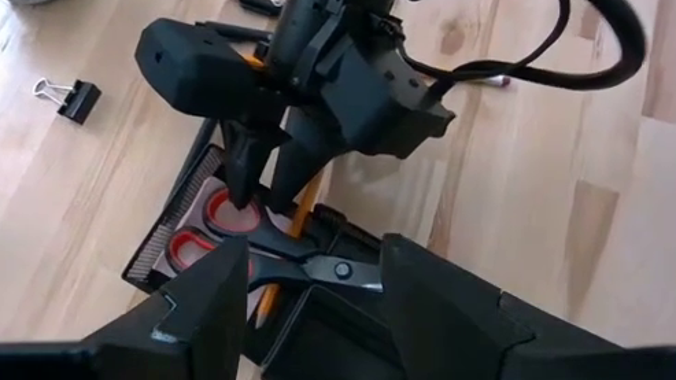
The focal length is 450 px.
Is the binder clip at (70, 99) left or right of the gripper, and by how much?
left by 18.1 cm

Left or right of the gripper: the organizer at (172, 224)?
left

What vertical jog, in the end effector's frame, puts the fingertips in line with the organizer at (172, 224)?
down by 6.9 cm

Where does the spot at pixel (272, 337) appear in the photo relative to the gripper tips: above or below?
below

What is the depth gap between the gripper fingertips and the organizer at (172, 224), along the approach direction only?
16.4 cm

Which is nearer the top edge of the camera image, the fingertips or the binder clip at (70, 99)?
the binder clip at (70, 99)

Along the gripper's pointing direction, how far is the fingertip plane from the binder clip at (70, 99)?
25.8 cm

